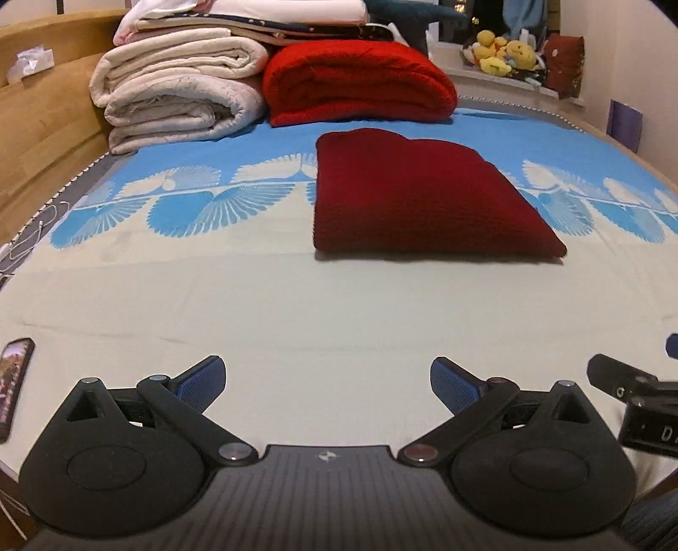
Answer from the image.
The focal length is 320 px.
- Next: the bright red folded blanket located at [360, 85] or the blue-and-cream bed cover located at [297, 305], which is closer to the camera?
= blue-and-cream bed cover
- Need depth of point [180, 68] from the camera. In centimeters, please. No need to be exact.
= 70
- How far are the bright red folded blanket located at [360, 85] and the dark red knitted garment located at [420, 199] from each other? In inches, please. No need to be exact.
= 24
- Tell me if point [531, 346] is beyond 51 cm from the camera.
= Nope
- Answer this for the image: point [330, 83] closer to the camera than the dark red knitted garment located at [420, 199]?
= Nope
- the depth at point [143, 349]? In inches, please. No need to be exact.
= 11
